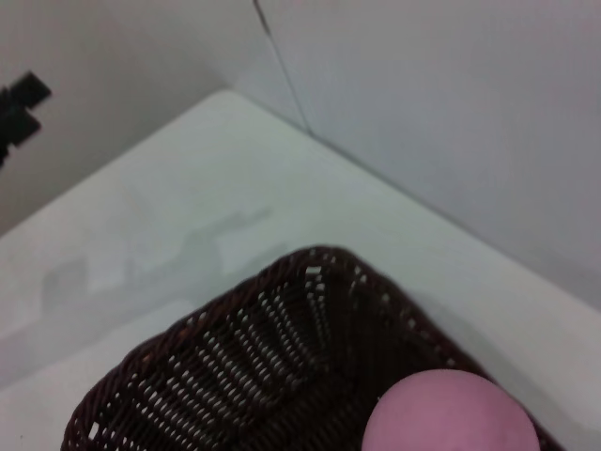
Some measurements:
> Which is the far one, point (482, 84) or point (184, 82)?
point (184, 82)
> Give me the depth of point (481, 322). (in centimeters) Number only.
43.2
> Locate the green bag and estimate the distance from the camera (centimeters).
Not in the image.
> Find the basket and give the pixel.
(254, 377)
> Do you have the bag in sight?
No.
